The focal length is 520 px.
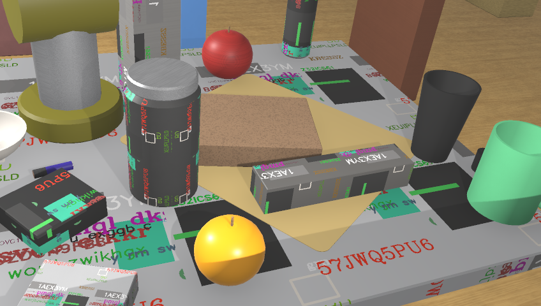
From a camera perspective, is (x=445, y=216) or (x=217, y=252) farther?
(x=445, y=216)

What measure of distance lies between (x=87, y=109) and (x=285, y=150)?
0.263 meters

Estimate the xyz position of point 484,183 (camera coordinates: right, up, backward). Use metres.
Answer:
(0.257, -0.036, -0.628)

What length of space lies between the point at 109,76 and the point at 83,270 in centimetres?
43.8

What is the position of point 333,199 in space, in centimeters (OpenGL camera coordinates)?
(7.6, -5.6, -63.0)

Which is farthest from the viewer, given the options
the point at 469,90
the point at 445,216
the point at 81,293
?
the point at 469,90

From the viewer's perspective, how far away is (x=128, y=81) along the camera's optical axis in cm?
51.6

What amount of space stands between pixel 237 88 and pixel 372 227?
1.151ft

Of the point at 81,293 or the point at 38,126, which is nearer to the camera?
the point at 81,293

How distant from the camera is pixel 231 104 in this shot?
73.3 centimetres

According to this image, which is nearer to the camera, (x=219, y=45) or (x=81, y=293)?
(x=81, y=293)

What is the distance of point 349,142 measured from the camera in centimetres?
74.5

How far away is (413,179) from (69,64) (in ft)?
1.500

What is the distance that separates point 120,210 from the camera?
58.0cm

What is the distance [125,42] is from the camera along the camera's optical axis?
747 mm

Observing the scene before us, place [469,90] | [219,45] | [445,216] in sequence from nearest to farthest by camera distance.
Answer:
[445,216] < [469,90] < [219,45]

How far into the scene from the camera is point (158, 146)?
1.759ft

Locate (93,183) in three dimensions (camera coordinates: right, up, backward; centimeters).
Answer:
(-20.7, -3.5, -61.3)

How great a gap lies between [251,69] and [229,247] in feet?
1.622

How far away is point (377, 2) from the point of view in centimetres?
224.4

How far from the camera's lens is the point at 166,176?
1.836ft

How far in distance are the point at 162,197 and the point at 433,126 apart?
1.188ft

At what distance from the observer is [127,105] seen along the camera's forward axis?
1.733 ft
